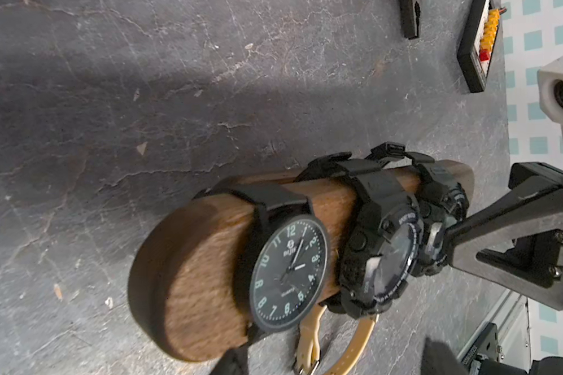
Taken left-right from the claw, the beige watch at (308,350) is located 17 millimeters left.
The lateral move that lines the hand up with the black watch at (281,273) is 18 millimeters left.
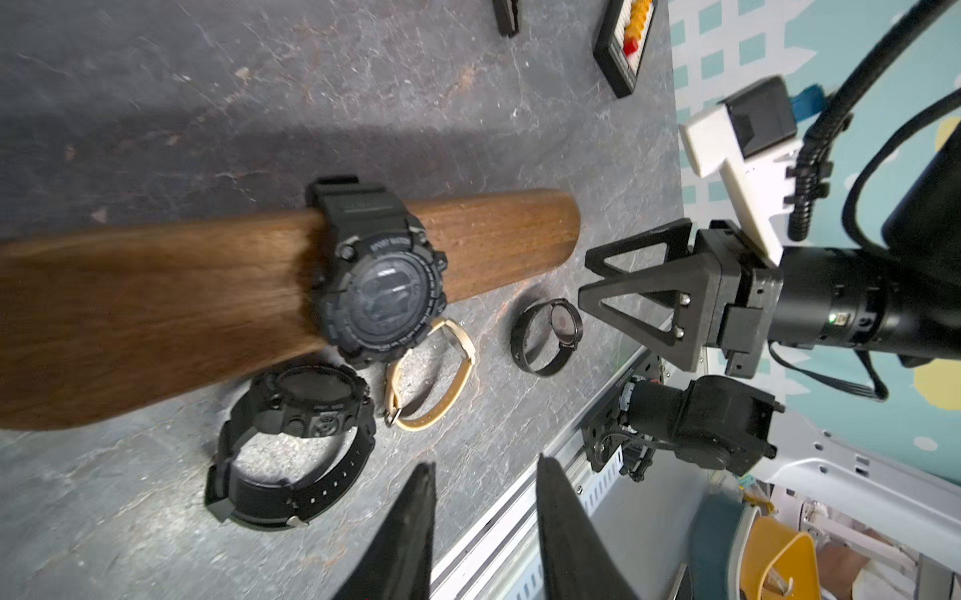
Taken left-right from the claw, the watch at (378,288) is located 38 millimeters left.
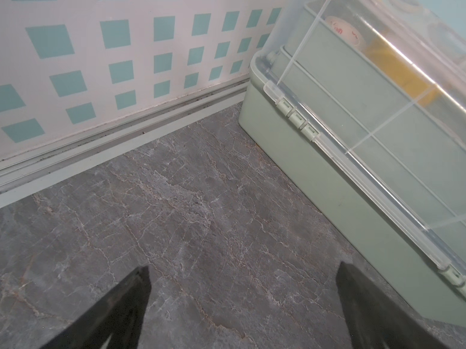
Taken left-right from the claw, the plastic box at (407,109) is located 142 millimeters right.
